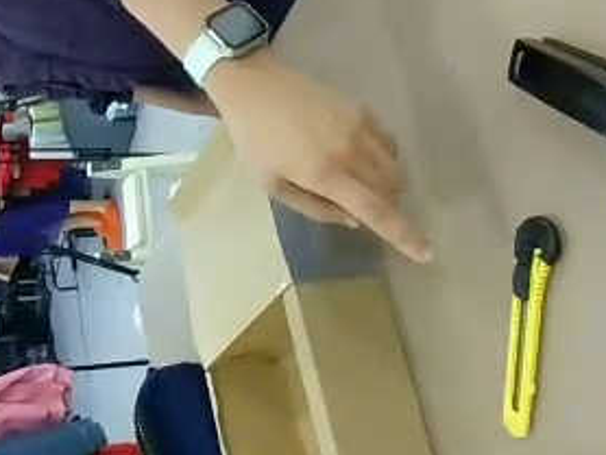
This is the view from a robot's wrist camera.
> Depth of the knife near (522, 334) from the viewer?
~505 mm
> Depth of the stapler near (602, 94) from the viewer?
~389 mm
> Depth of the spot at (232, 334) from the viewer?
~742 mm
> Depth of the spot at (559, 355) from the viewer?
~481 mm
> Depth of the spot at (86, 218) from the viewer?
~4856 mm
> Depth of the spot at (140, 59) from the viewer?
~814 mm
